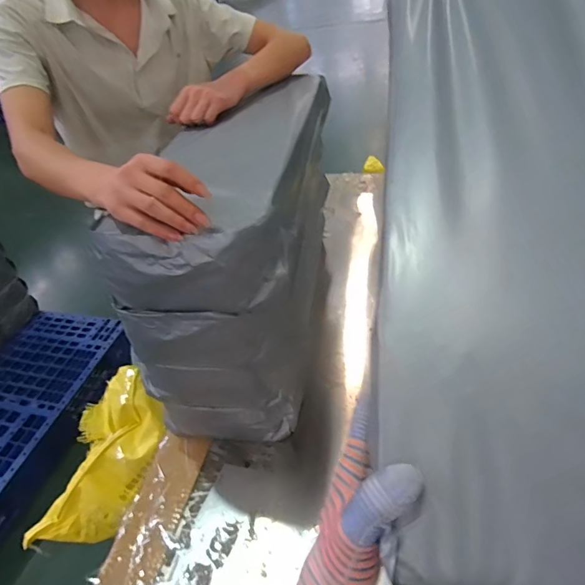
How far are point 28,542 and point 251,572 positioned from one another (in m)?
0.60

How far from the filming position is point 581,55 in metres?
0.35

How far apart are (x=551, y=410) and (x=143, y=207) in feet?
1.31

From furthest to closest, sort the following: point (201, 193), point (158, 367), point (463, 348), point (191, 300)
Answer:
point (158, 367) → point (191, 300) → point (201, 193) → point (463, 348)

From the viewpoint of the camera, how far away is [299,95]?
0.78 m

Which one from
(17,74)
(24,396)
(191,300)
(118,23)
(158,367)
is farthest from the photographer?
(24,396)

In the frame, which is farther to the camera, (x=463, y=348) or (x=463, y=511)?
(x=463, y=348)

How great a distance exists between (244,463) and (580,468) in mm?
574

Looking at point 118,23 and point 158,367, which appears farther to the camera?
point 118,23

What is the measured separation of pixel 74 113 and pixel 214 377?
60.9 centimetres

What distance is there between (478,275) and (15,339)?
2.25 meters

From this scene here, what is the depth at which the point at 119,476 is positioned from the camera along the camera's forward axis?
0.94 m

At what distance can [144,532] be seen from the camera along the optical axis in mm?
647

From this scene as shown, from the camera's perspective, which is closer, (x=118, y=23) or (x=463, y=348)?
(x=463, y=348)

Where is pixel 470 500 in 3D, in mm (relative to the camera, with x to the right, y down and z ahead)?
(97, 113, 233)

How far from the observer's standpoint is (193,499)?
2.244 feet

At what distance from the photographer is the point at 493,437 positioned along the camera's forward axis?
0.803 feet

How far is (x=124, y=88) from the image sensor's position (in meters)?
0.85

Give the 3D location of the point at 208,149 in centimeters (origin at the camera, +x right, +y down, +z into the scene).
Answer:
(-14.5, -24.7, 74.1)

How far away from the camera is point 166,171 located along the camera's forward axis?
450 mm

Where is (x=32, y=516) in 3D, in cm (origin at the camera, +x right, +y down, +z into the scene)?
(-93.5, 80.7, 154.7)

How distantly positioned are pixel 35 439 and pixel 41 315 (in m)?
0.72

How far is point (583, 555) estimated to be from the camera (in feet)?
0.69
